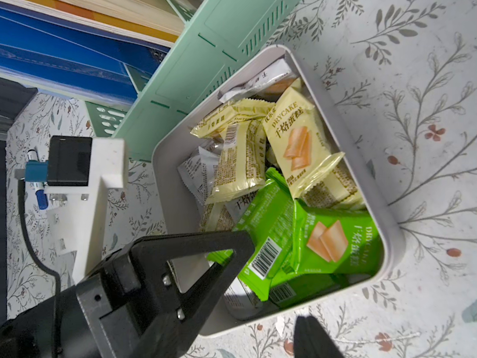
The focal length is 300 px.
Query: If you swept your eyes down from the top edge of the picture, which of the green cookie packet @ (337, 243) or the pale yellow packet @ (243, 110) would you come to first?
Result: the pale yellow packet
Query: If a robot wrongly reported which side of the green cookie packet @ (337, 243) the pale yellow packet @ (243, 110) is on, what did it report, right or left?
Result: right
Query: Moving the green cookie packet @ (337, 243) the least distance sideways to touch a side border, which border, right or left, would it touch?
Result: right
